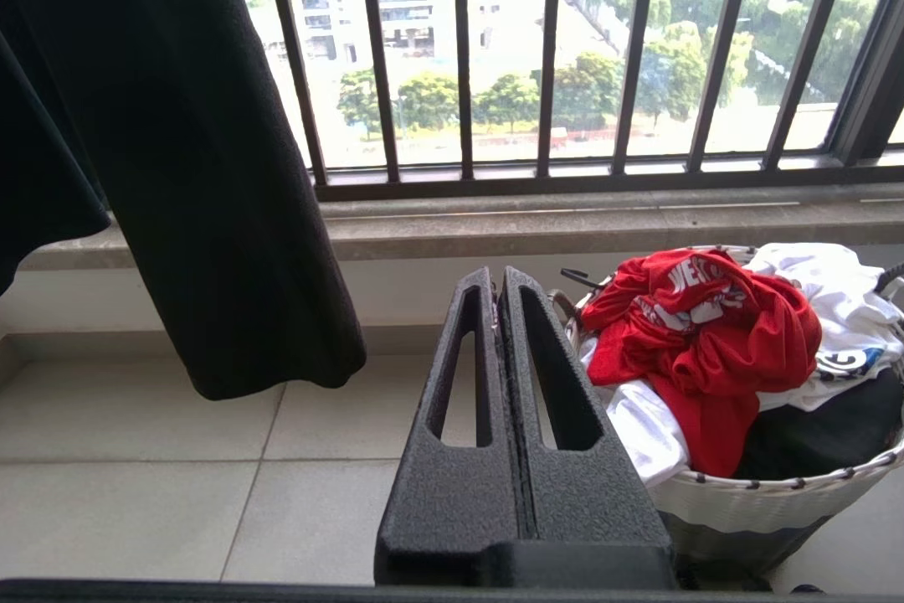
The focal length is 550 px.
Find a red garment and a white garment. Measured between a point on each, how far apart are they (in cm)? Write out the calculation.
Red garment: pixel (709, 325), depth ≈ 51.7 cm
White garment: pixel (861, 348), depth ≈ 56.2 cm
Gap across the image ≈ 18.6 cm
Depth gap = 56.2 − 51.7 = 4.5 cm
Total distance = √(gap across the image² + depth gap²) = √(18.6² + 4.5²) = 19.1 cm
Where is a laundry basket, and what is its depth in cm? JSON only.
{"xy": [742, 522], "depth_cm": 52.2}
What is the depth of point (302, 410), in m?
0.976
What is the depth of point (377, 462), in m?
0.890
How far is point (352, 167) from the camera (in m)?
0.953
